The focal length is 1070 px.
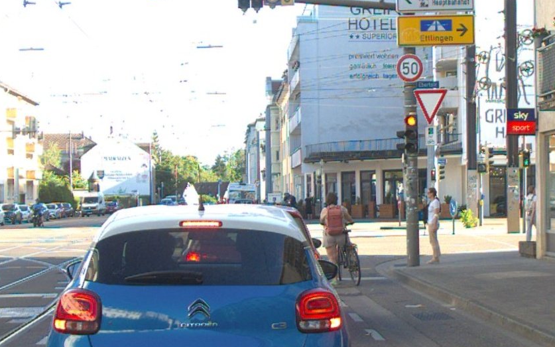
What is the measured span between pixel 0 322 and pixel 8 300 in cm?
283

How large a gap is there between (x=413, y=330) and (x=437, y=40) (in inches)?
452

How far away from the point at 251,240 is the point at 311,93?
68.9m

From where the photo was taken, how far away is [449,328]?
1290cm

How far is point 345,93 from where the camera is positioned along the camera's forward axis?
74.1 metres

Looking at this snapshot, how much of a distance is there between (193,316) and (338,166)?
6850 centimetres

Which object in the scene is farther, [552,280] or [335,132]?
[335,132]

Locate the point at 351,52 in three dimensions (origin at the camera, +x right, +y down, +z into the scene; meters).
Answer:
(5.18, -8.01, 74.25)

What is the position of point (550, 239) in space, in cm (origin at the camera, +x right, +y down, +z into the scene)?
(590, 136, 2286)

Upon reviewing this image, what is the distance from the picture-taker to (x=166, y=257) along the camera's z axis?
22.3 feet

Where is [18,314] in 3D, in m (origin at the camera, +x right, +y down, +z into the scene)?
(-3.45, 1.80, 14.42)

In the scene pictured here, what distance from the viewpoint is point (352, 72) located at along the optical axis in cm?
7425

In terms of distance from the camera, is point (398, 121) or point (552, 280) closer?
point (552, 280)

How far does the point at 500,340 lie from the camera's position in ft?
38.2

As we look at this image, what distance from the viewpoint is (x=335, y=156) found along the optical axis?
69.6m

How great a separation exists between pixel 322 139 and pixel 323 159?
10953mm

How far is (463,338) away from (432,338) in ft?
1.44

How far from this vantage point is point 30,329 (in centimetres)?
1283

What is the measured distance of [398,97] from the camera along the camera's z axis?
74.4 metres

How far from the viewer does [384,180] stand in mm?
70424
